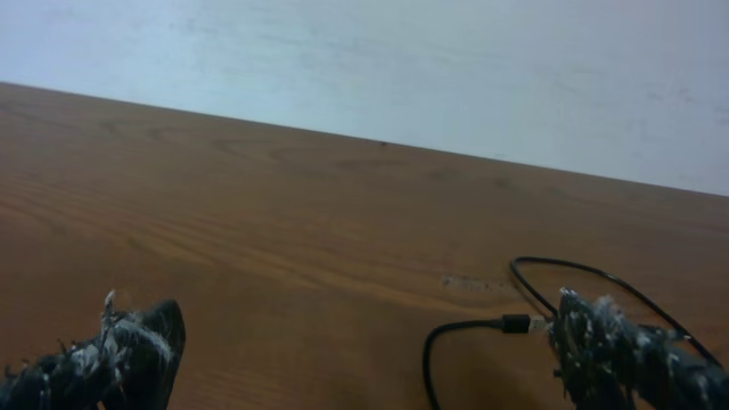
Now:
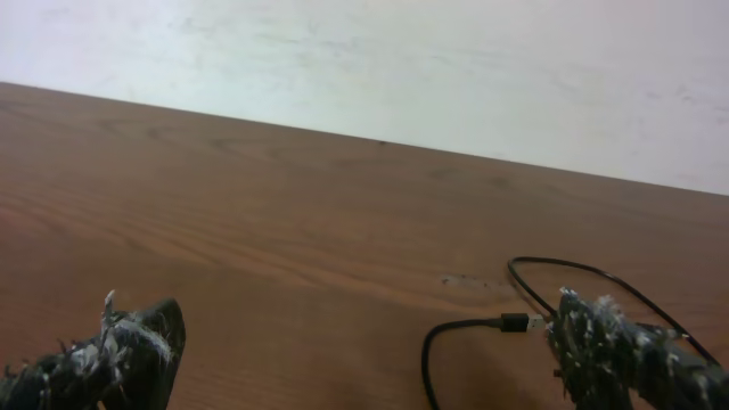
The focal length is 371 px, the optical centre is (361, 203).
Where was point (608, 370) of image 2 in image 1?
on the gripper
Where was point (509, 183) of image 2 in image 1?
[510, 184]
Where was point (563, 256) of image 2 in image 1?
[564, 257]
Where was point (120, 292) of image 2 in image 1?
[120, 292]
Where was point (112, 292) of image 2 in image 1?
[112, 292]
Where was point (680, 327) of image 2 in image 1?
[682, 328]
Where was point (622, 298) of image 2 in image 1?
[623, 299]
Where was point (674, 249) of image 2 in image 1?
[676, 251]
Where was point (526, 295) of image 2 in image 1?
[529, 296]
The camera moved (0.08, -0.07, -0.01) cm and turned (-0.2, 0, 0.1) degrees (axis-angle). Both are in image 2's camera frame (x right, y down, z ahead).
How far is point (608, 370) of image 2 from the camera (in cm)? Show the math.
Match in image 1: it moves with the camera, so can't triangulate
Depth by eye ≈ 7.5 cm
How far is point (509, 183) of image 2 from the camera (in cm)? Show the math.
Match in image 1: (510, 184)
Lens distortion: small
Corrected for the turn = (510, 184) rotated by (0.2, 0, -0.1) degrees = (510, 182)
Shift in x = 510 − 509 = 1 px, too small to triangulate
Depth by eye ≈ 51.9 cm
